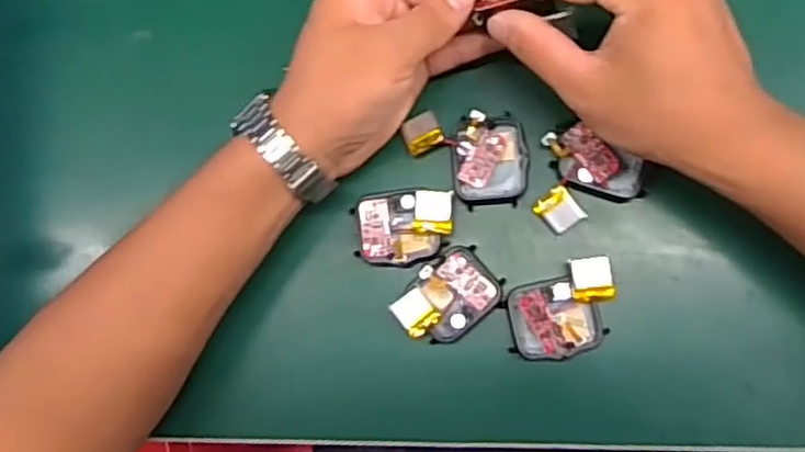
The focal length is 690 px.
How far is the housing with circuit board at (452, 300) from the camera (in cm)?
35.0
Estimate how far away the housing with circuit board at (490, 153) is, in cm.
35.6
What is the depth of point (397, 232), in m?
0.350
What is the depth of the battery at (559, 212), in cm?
34.8
